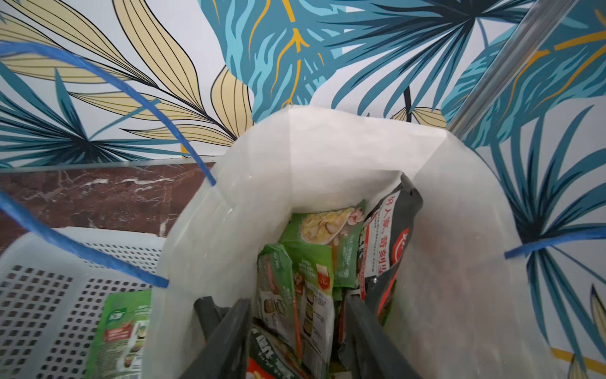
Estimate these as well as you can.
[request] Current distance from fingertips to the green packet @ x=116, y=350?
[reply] Distance is 15.3 in.
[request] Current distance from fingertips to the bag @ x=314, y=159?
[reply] Distance is 7.9 in.
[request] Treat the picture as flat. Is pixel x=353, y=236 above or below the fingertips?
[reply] In the picture, pixel x=353, y=236 is above the fingertips.
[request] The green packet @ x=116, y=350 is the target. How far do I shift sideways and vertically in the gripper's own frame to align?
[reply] It's 10.6 in left and 10.0 in down in the gripper's frame.
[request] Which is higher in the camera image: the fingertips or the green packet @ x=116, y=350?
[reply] The fingertips are higher in the camera image.
